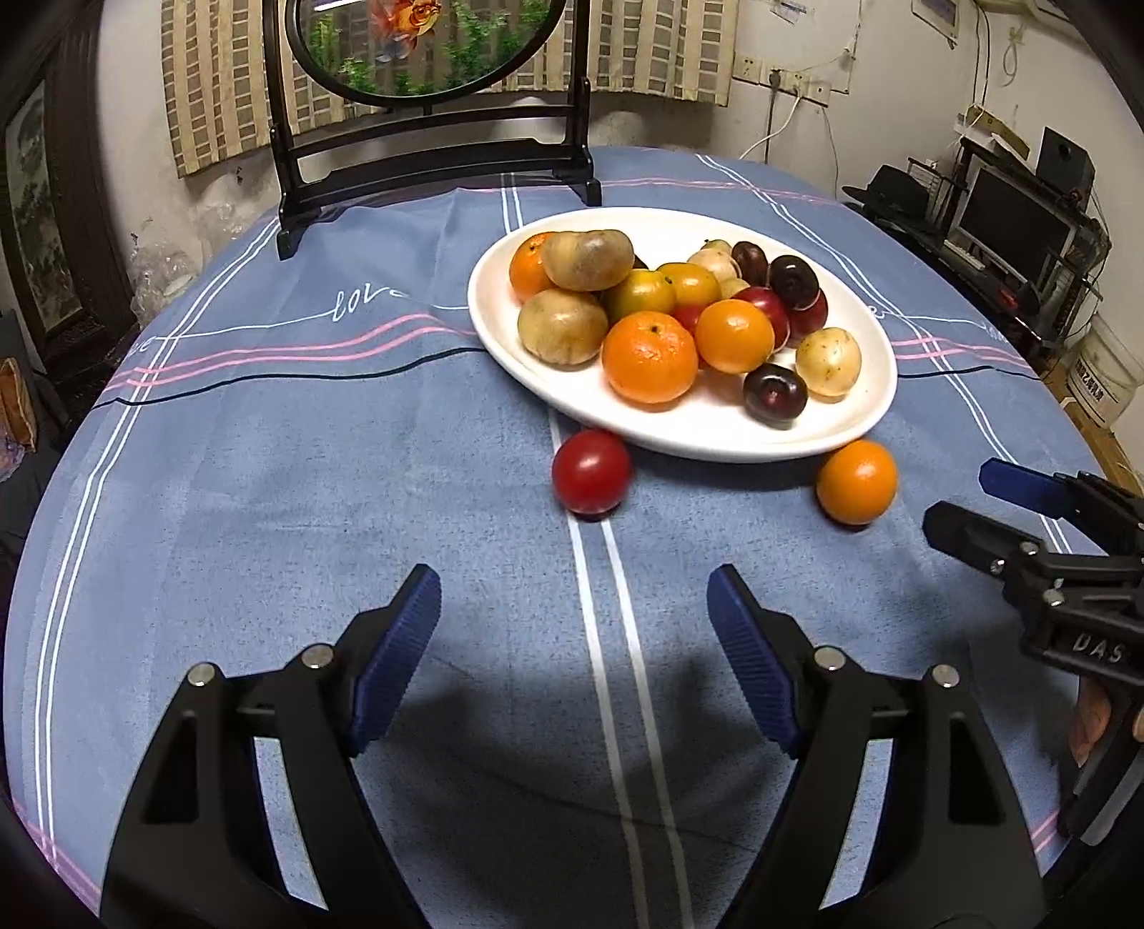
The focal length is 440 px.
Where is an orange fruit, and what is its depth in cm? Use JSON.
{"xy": [649, 356], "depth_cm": 18.6}
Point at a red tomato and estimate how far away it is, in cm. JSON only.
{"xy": [590, 466], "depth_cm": 15.7}
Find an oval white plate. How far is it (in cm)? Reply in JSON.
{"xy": [708, 424], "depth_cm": 20.0}
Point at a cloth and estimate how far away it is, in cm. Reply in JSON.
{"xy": [228, 524], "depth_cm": 15.5}
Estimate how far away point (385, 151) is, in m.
0.84
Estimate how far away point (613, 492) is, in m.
0.16
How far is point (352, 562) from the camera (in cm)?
15.1
